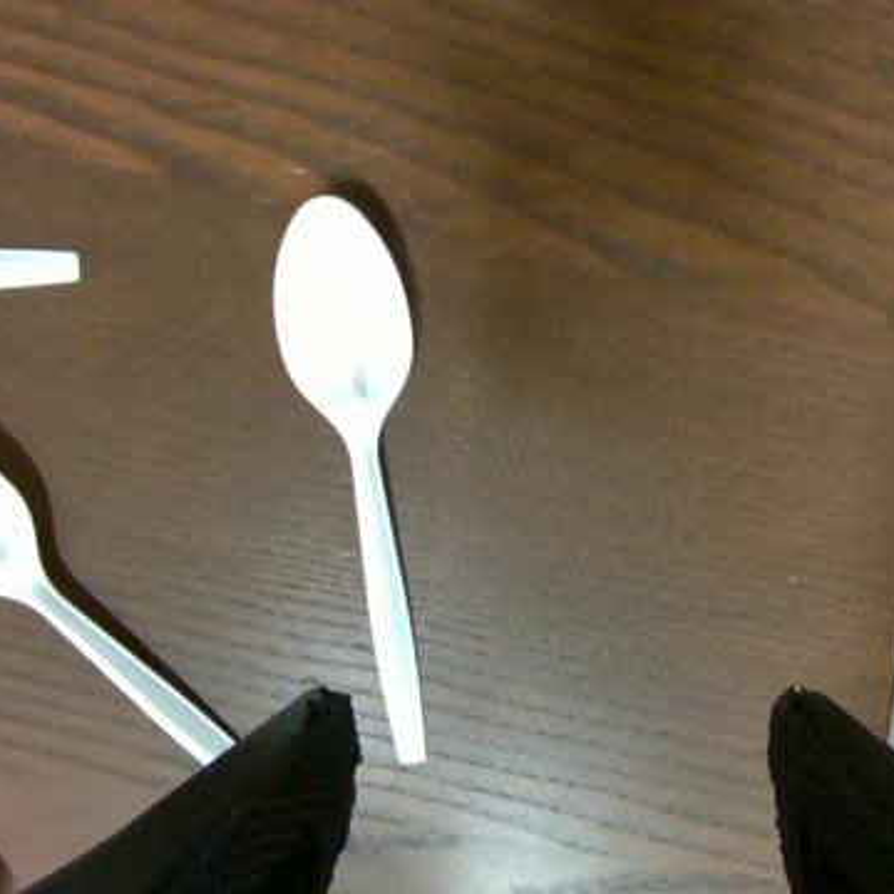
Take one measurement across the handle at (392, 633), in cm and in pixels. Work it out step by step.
Physical size ≈ 10.0 cm
Endpoints: (361, 445), (414, 763)
Size in pixels = √((414 − 361)² + (763 − 445)²) = 322 px
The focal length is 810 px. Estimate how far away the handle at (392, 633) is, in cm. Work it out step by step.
Distance = focal length × physical size ÷ size in pixels = 810 × 10.0 ÷ 322 = 25.2 cm
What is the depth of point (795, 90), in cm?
24.2
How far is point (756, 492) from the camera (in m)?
0.251
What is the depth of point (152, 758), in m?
0.243
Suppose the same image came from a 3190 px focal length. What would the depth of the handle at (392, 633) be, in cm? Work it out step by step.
Distance = focal length × physical size ÷ size in pixels = 3190 × 10.0 ÷ 322 = 99.1 cm
